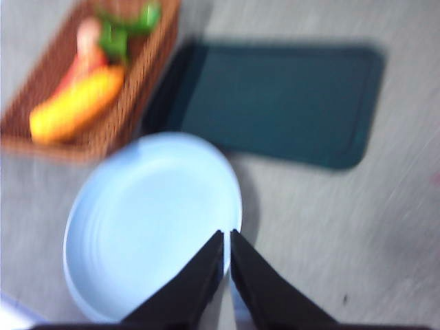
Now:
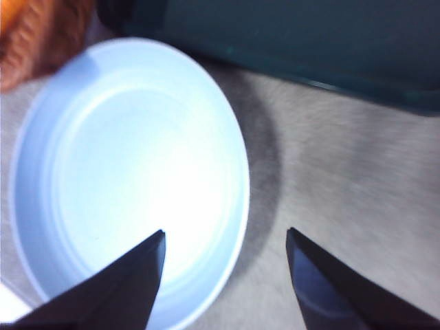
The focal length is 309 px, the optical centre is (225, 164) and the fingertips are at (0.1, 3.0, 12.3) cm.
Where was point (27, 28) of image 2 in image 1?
[110, 124]
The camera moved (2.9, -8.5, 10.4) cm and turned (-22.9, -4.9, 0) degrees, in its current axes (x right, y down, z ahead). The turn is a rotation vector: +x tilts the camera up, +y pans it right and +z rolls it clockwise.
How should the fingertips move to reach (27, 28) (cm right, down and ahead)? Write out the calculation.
Match in image 1: (110, 124)
Lens distortion: small
Without the rotation = (110, 124) rotated by (22.9, 4.9, 0) degrees = (125, -13)
Shift in x = 125 - 27 = 98 px
Pixels from centre = 125 - 225 = -100 px
Depth = (focal length * move right - pixels from centre * move ahead) / shift = (309 * 2.9 - (-100) * 10.4) / 98 = (896.1 - (-1040)) / 98 = 1936.1 / 98 = 19.8 cm
Right of the camera = (x - centre x) * depth / focal length = (27 - 225) * 19.8 / 309 = -12.7 cm
Down from the camera = (y - centre y) * depth / focal length = (28 - 164) * 19.8 / 309 = -8.7 cm
Offset = (right, down, depth) - fingertips = (-12.7, -8.7, 19.8) - (0.1, 3.0, 12.3) = (-12.8, -11.7, 7.5) cm
Would closing now pinch that exact spot? no
